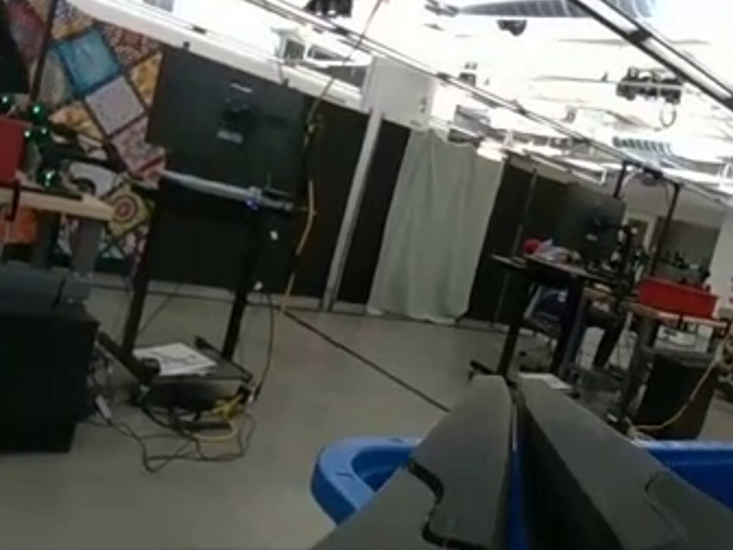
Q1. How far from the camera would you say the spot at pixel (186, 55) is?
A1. Approximately 128.6 in.

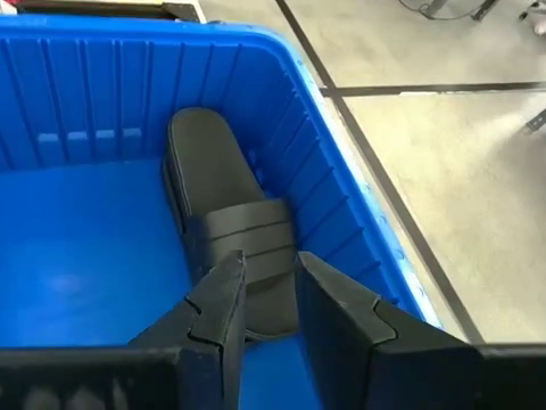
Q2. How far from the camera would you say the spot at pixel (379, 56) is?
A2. Approximately 104.4 in.

